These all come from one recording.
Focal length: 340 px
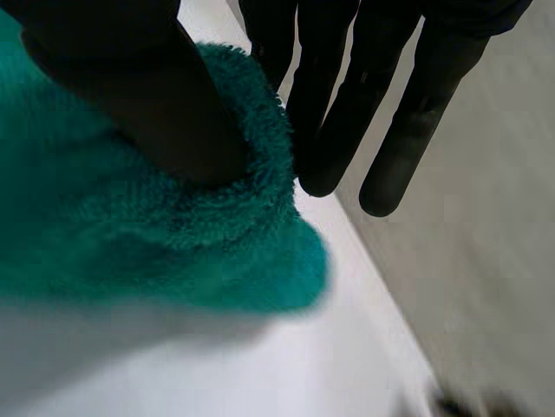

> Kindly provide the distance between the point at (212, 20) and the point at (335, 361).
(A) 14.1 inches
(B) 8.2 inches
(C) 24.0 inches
C
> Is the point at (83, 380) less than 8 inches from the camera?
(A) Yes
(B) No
A
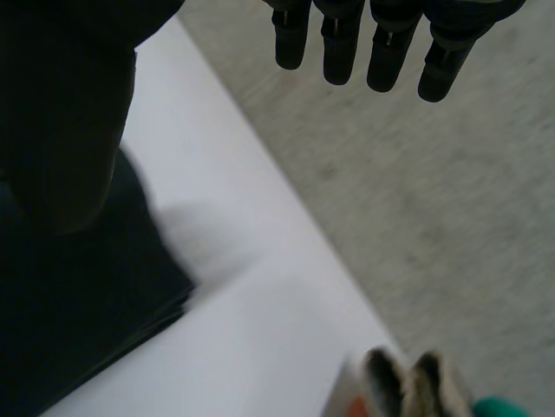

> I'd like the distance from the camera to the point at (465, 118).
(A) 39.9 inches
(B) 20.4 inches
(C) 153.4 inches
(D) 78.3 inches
B
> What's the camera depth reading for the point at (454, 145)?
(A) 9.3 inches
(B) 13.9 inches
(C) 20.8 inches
C
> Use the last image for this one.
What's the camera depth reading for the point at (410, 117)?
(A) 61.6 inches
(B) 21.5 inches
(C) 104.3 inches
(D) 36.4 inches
B
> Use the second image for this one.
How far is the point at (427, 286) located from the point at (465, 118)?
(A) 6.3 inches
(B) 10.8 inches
B
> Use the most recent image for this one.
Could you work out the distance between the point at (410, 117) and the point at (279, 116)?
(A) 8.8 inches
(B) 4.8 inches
A
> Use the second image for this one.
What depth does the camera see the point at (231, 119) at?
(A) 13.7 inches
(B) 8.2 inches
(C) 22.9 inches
C
